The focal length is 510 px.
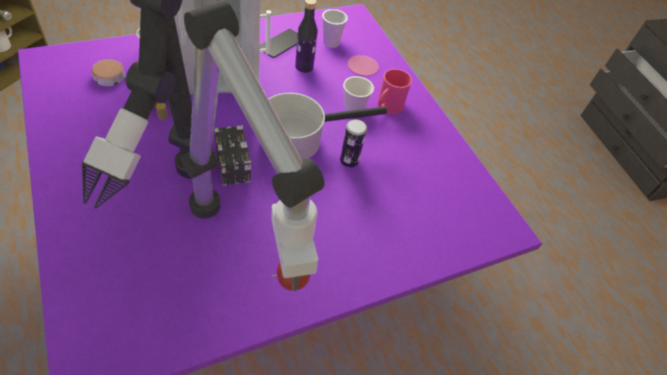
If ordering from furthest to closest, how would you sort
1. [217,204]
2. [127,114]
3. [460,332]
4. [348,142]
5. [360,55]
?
[460,332] → [360,55] → [348,142] → [217,204] → [127,114]

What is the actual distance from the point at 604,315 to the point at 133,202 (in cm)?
183.8

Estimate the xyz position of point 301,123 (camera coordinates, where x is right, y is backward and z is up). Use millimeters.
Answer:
(-92, -1445, 181)

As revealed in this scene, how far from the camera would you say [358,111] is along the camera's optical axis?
53.06 inches

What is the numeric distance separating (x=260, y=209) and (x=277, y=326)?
0.999 feet

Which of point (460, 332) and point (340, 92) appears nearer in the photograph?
point (340, 92)

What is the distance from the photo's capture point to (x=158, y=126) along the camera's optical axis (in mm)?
1379

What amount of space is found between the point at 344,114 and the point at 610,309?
1.485 meters

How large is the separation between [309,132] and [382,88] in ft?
0.835

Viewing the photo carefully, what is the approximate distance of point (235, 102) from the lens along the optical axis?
4.830 feet

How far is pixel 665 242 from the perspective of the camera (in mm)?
2323

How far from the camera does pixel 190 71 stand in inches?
55.18

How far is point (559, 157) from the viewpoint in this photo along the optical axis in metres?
2.584

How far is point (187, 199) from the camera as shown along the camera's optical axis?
1.244 metres

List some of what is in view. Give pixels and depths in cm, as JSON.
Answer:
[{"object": "box", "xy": [233, 155], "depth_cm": 124.5}, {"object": "cylinder", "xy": [161, 111], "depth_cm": 136.9}, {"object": "can", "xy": [353, 143], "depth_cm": 129.1}, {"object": "coaster", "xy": [362, 65], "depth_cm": 164.2}]

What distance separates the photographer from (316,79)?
5.172 ft

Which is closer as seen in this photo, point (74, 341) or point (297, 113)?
point (74, 341)

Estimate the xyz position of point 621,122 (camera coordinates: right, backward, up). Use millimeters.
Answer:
(1439, -2543, 326)
